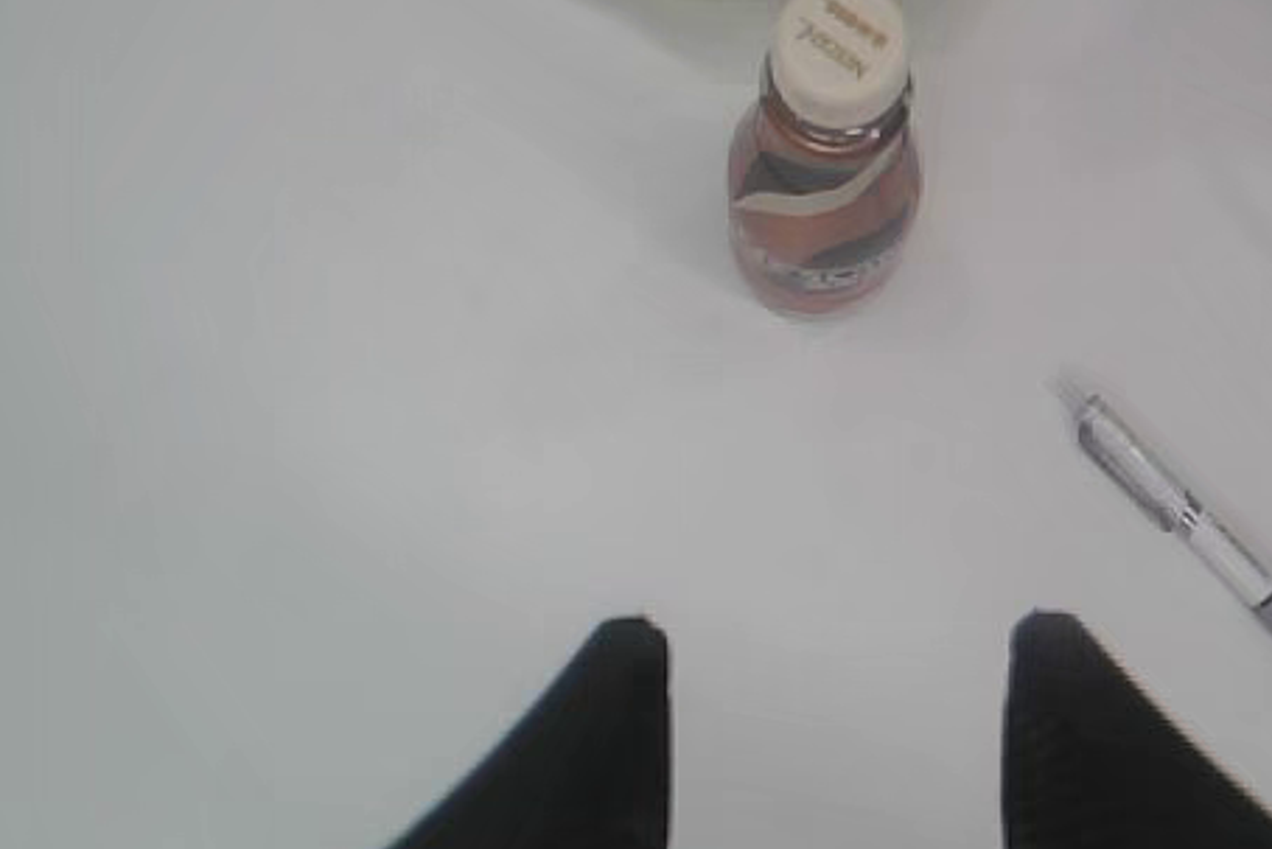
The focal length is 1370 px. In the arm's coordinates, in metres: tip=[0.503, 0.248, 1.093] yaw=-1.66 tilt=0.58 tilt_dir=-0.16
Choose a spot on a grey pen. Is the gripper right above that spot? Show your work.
Grey pen: at (1108, 441)
Where the gripper would land: (778, 663)
Error right in the image ~ 0.108 m
Error up in the image ~ 0.073 m
Image right, in the arm's axes = (cos(yaw), sin(yaw)) = (cos(-1.66), sin(-1.66)) = (-0.089, -0.996)
Image up, in the arm's axes = (-sin(yaw), cos(yaw)) = (0.996, -0.089)
Move = error right * image right + error up * image up = 0.108 * (-0.089, -0.996) + 0.073 * (0.996, -0.089) = (0.063, -0.114) m
Goal = tip + move = (0.503, 0.248) + (0.063, -0.114) = (0.566, 0.134) m
Length of the move = sqrt(0.063**2 + (-0.114)**2) = 0.130 m
Lined up (within 0.02 m)? 0.130 >= 0.02, so no
